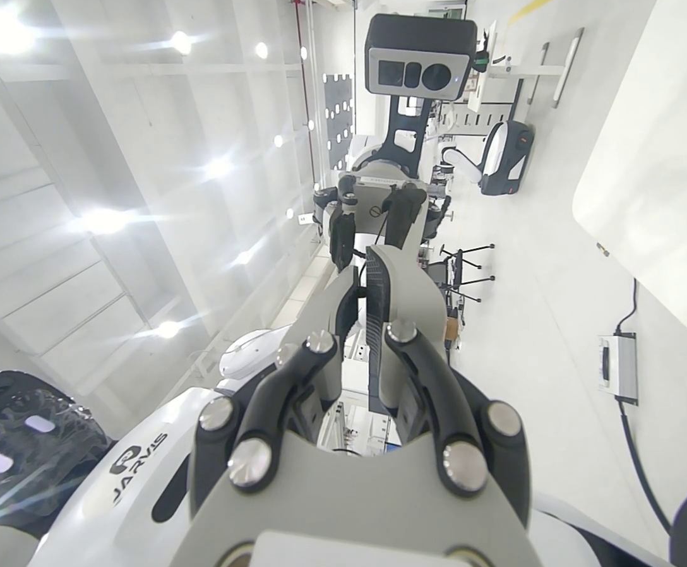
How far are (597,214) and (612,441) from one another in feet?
4.611

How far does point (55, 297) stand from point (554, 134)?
557.5 cm

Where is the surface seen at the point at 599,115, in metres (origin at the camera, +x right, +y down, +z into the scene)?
(1.535, -1.006, 1.523)

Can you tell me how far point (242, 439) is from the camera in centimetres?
6.8

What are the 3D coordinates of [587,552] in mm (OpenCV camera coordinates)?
(255, 278, 297)

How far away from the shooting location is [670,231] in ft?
0.983

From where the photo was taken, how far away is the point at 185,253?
5.030m

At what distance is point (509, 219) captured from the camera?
2.852m

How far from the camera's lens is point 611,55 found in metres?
1.453

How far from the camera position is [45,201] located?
3397 mm

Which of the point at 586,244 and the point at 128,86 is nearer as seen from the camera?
the point at 586,244

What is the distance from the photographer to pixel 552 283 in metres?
1.882

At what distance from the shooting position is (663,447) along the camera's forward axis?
0.989m

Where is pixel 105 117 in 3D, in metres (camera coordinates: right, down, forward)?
(-2.989, -2.110, 3.605)

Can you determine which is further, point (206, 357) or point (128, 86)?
point (206, 357)

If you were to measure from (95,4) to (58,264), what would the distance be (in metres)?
3.103

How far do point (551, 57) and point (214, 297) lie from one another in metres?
6.096

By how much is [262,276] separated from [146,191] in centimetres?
320.9

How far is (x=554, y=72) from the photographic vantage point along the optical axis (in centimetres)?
198.3

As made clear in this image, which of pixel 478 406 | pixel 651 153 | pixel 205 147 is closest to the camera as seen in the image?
pixel 478 406

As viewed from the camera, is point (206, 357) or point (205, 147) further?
point (206, 357)

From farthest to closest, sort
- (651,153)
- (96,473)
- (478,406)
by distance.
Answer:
1. (96,473)
2. (651,153)
3. (478,406)

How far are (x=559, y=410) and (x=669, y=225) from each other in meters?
1.856
